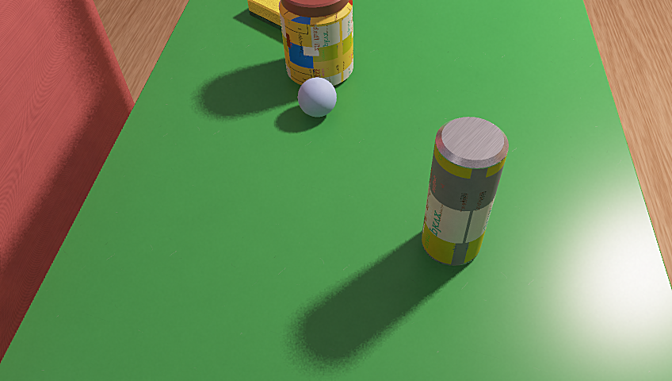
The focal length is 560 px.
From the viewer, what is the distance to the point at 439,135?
1.361ft

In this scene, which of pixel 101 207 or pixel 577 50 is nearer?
pixel 101 207

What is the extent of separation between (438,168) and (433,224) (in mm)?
64

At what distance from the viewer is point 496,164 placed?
1.310ft

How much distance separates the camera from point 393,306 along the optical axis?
473mm

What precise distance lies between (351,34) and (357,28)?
114mm

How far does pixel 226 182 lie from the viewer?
56.9cm

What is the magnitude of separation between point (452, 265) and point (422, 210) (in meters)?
0.068

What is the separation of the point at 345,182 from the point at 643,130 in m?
1.386

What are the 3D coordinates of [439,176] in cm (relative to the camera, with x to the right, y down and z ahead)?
(7.8, -1.0, 42.2)

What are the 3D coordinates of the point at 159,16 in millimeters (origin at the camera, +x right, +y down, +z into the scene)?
(-659, -650, 2097)

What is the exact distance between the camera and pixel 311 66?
0.629 meters

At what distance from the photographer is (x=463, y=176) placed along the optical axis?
40.5 cm

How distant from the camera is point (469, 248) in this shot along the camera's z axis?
47.4 centimetres

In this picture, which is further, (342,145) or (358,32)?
(358,32)

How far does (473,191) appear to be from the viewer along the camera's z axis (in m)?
0.415

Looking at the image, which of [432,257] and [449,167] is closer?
[449,167]
